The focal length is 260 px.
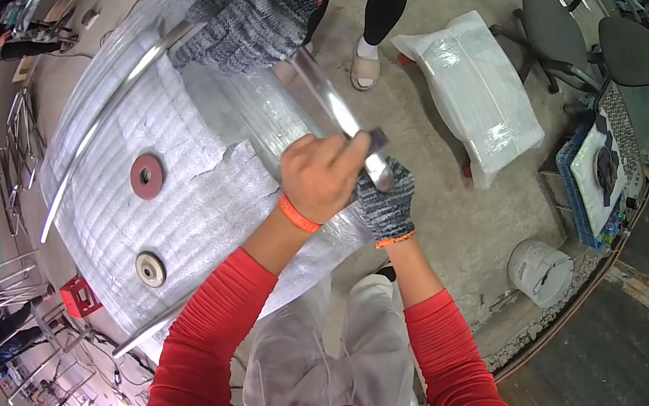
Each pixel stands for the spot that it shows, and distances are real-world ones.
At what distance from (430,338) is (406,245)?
132 millimetres

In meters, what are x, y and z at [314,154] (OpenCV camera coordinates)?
(-0.011, -0.050, 0.266)

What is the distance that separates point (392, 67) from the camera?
3.449 feet

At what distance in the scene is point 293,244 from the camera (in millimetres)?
303

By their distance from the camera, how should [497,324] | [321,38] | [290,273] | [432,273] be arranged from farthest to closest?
[497,324]
[321,38]
[290,273]
[432,273]

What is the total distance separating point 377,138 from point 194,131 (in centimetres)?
27.4

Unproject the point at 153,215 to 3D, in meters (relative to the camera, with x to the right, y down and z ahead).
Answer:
(-0.320, 0.019, 0.416)

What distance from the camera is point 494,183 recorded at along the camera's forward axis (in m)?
1.13

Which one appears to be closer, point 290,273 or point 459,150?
point 290,273

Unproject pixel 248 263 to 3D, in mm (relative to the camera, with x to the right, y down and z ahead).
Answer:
(-87, 68, 288)

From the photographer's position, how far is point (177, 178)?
397 mm

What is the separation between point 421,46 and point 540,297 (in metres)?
1.51

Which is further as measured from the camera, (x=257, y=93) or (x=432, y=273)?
(x=257, y=93)

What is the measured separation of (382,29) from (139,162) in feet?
3.03

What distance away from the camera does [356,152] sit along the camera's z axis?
246mm

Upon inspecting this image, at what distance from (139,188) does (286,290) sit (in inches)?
13.01

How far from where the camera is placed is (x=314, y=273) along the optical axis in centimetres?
43.2

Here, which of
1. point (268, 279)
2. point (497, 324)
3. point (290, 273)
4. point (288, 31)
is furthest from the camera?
point (497, 324)

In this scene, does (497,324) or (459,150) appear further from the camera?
(497,324)

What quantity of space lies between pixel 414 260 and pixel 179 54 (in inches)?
14.82

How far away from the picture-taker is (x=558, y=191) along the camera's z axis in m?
1.03

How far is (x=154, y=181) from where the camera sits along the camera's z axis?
0.39m

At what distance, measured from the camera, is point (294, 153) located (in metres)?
0.28
